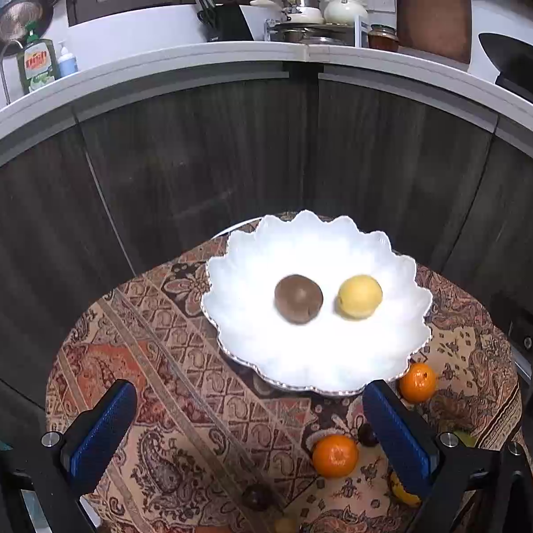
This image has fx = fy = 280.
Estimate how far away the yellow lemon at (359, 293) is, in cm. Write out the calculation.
Real size ≈ 5.5 cm
Opposite edges: (359, 275), (359, 320)
Apparent size = 320 − 275 = 45 px
Depth = focal length × real size / apparent size = 280 × 5.5 / 45 = 34.2 cm
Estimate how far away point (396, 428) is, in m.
0.076
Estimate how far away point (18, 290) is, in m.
0.348
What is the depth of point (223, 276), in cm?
35.4
